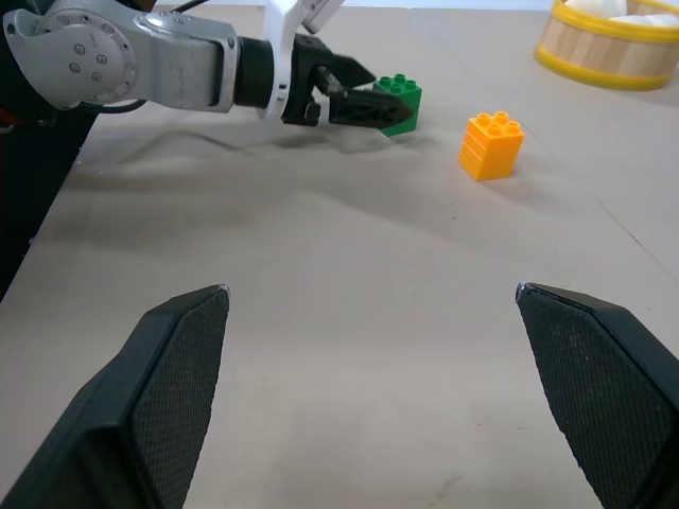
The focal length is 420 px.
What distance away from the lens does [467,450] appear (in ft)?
0.572

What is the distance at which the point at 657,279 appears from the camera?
0.875 feet

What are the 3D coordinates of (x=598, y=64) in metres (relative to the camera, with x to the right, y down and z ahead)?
(0.320, -0.230, 0.498)

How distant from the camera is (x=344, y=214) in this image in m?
0.285

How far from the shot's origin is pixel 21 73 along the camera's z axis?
0.246 metres

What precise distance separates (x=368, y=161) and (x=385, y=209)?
0.060 metres

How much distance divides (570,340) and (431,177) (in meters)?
0.259

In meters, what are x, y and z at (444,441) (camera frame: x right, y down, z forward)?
(0.047, 0.080, 0.178)

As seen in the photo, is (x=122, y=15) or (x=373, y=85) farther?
(x=373, y=85)

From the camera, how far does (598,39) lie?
1.580 ft

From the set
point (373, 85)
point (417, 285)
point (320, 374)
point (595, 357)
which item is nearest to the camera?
point (595, 357)

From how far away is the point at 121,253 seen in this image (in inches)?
9.68

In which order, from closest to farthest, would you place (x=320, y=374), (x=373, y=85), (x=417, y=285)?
(x=320, y=374) → (x=417, y=285) → (x=373, y=85)

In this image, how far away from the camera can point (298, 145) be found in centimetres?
34.2

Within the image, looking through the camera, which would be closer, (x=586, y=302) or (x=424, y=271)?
(x=586, y=302)

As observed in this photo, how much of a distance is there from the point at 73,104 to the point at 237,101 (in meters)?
0.108

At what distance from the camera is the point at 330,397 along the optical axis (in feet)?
0.625

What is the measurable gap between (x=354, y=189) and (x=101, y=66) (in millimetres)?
180

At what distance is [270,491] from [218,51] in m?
0.257

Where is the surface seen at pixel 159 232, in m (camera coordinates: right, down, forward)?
(-0.109, -0.013, 0.259)

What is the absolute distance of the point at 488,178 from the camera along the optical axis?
13.09 inches

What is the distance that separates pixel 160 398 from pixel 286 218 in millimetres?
217

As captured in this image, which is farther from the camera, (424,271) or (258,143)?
(258,143)
